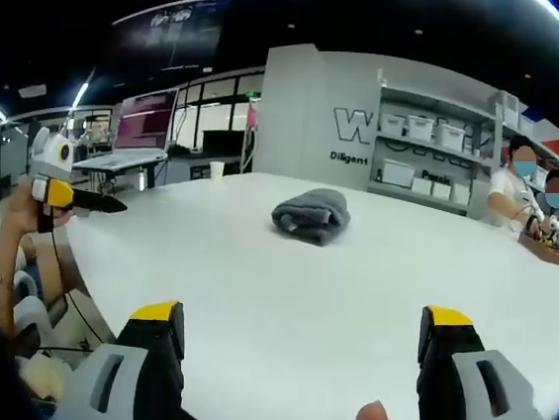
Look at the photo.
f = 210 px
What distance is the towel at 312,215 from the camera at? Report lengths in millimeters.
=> about 409 mm
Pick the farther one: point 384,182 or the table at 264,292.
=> point 384,182
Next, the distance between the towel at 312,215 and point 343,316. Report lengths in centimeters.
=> about 22.3 cm
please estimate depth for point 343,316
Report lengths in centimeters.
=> about 21.9 cm
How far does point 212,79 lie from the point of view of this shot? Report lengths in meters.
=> about 3.841 m
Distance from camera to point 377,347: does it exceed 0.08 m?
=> yep
